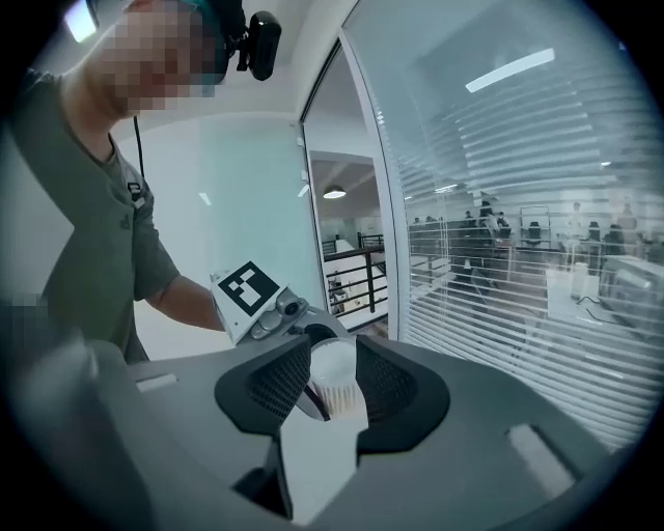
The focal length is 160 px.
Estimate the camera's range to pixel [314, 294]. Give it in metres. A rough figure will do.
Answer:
1.42 metres
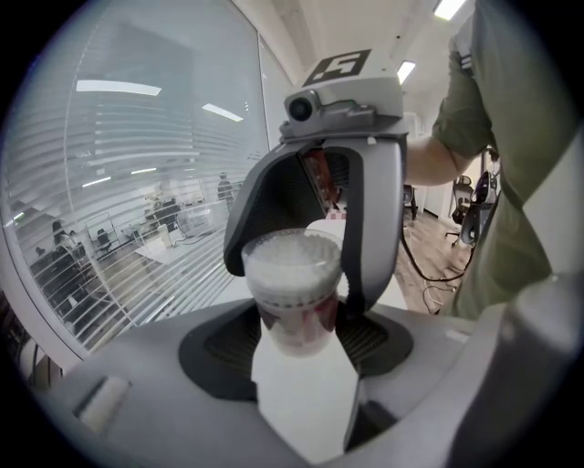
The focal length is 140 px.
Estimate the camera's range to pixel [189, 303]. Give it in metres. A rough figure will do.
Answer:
0.33 metres
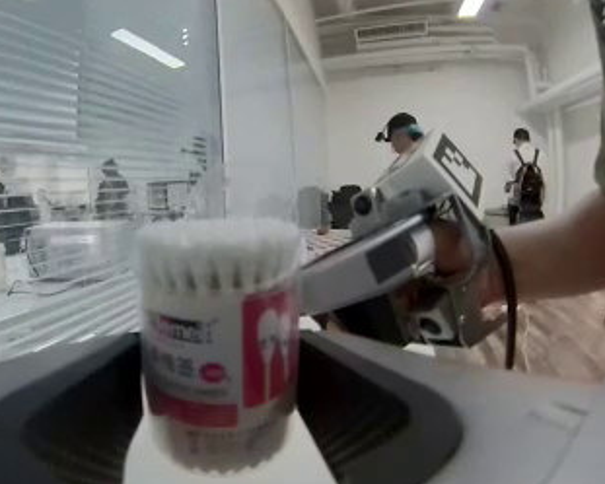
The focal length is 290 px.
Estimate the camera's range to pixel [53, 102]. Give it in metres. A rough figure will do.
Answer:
0.31 metres
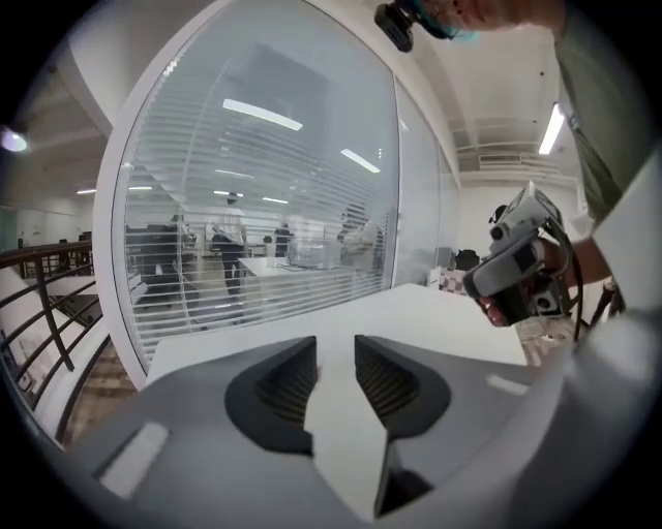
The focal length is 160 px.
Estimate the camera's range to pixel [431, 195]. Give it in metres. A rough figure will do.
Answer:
1.24 metres
